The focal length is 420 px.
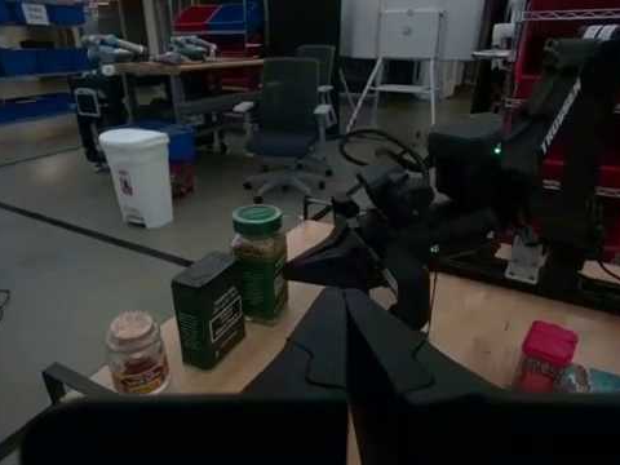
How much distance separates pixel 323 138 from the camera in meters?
3.480

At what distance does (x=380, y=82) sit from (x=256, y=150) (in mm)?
3042

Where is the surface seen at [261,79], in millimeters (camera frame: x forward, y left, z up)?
(3492, 406, 1277)

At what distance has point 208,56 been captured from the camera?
3.934 m

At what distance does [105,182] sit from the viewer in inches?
145.25

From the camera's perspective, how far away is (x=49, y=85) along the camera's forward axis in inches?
206.15

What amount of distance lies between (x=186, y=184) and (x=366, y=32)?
3.154 metres

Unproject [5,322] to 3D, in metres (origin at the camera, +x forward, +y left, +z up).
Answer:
(1.888, 1.399, -0.413)

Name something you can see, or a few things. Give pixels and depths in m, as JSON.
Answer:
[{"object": "tiny brown jar", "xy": [134, 354], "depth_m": 0.299}]

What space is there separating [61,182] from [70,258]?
5.263ft

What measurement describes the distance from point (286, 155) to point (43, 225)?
5.831ft

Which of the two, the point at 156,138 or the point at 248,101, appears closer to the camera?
the point at 156,138

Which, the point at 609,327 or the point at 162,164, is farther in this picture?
the point at 162,164

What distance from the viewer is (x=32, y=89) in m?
5.076

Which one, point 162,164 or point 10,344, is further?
point 162,164

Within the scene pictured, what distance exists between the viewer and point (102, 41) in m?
3.495

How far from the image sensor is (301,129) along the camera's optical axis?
10.922ft

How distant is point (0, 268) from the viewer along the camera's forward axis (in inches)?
91.68
